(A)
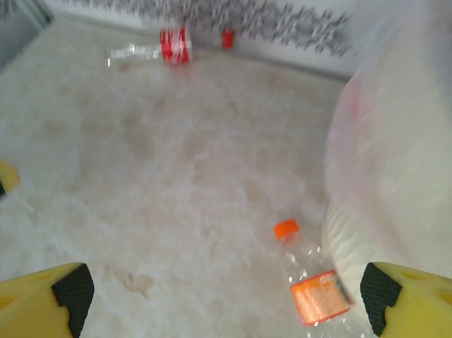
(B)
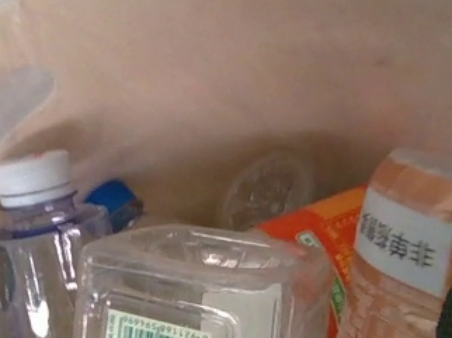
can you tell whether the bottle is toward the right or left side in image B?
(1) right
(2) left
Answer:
(2) left
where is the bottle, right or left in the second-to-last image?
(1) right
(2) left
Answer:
(1) right
